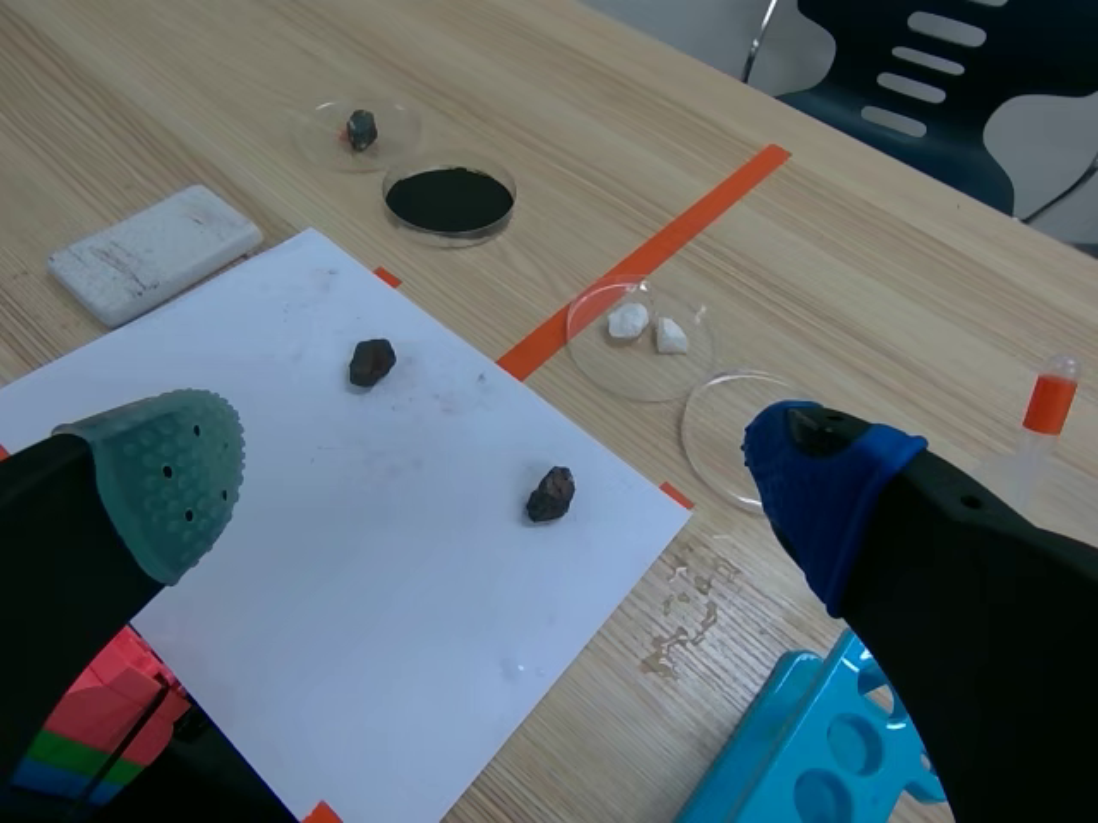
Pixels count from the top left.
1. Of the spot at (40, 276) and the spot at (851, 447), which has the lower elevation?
The spot at (40, 276).
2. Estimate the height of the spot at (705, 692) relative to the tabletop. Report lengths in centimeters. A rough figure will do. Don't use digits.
Zero centimetres.
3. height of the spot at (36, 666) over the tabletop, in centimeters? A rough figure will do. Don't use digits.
Twenty-two centimetres.
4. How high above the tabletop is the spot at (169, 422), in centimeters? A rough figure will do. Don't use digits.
Twenty-two centimetres.
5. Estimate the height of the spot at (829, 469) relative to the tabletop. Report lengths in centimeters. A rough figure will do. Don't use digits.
Twenty-two centimetres.
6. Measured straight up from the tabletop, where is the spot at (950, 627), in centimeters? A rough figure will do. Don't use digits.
Twenty-three centimetres.
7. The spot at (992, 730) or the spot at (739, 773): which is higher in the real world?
The spot at (992, 730).
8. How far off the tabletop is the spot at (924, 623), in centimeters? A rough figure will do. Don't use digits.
Twenty-three centimetres.
